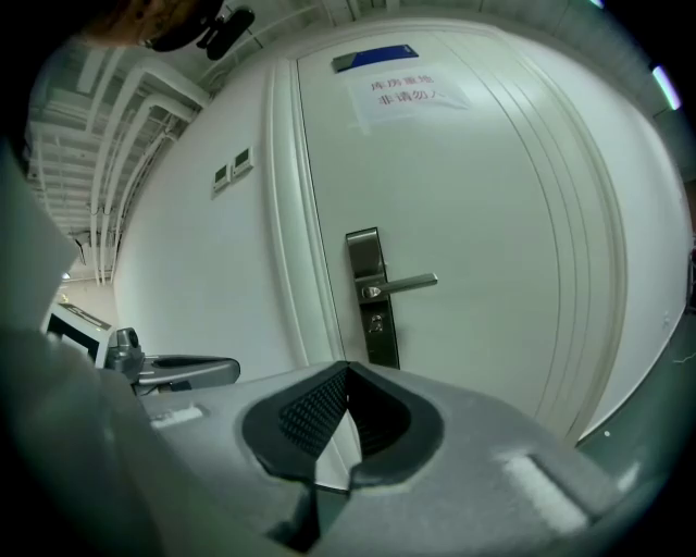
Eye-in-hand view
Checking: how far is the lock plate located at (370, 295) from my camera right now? Approximately 329 mm.
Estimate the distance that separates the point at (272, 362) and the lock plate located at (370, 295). Approximately 352 mm.
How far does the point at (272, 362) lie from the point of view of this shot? Approximately 422 mm.
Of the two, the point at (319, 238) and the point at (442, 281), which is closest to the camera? The point at (442, 281).
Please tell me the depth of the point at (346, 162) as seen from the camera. Approximately 333 mm.
